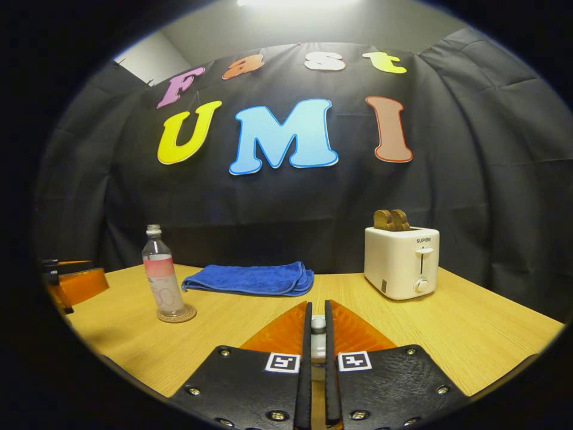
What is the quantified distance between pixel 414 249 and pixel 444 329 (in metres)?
0.192

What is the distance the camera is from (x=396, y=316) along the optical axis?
0.267 m

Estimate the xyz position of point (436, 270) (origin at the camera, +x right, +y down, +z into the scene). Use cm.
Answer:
(31.4, 13.5, 29.7)

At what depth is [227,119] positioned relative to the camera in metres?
0.652

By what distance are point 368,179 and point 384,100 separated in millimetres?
403

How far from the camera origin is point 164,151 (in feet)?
2.252

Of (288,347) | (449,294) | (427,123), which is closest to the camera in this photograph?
(288,347)

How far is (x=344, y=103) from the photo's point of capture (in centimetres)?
57.6

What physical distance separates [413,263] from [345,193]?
34.1cm

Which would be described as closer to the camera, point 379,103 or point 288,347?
point 288,347

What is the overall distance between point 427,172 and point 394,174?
0.469 feet

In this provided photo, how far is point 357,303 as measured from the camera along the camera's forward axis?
0.357 meters

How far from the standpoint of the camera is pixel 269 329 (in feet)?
0.329

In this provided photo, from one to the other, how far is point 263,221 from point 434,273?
0.520 metres

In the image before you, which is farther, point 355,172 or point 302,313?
point 355,172

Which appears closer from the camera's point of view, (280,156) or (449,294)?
(449,294)

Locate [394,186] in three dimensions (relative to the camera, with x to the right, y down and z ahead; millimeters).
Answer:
(361, -113, 564)

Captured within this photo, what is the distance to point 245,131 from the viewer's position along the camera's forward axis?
2.079ft

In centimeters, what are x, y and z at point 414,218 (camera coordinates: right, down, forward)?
(43.7, 1.1, 54.7)

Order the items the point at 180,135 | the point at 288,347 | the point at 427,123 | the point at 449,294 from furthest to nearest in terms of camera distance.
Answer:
the point at 180,135 → the point at 427,123 → the point at 449,294 → the point at 288,347

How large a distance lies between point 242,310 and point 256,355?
1.149 ft

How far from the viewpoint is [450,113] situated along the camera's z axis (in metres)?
0.450

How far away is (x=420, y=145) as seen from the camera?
543 millimetres
